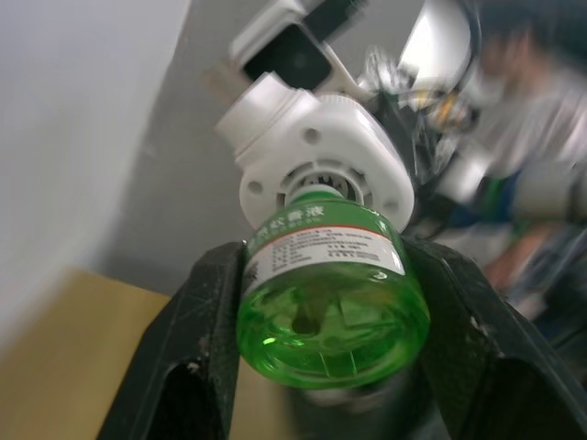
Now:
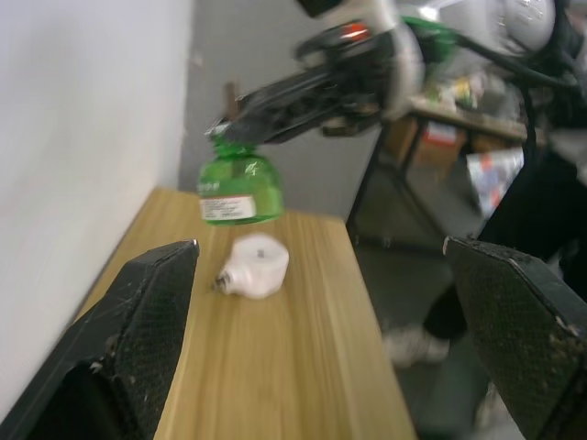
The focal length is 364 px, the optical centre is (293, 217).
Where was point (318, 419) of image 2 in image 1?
out of view
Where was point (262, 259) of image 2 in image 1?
hidden
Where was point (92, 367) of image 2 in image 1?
on the gripper
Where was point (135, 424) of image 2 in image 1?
on the gripper
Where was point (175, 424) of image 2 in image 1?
out of view
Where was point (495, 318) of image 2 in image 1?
on the gripper
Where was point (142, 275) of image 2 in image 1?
on the gripper
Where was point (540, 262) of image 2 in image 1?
on the gripper
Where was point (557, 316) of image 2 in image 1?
on the gripper
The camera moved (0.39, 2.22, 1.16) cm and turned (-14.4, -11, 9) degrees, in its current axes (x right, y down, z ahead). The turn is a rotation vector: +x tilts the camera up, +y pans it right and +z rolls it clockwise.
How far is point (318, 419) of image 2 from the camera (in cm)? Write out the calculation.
Same point in image 1: out of view, so can't triangulate
Depth by eye: about 28.4 cm
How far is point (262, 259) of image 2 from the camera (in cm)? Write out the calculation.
Same point in image 1: hidden, so can't triangulate
Depth by eye: about 38.3 cm
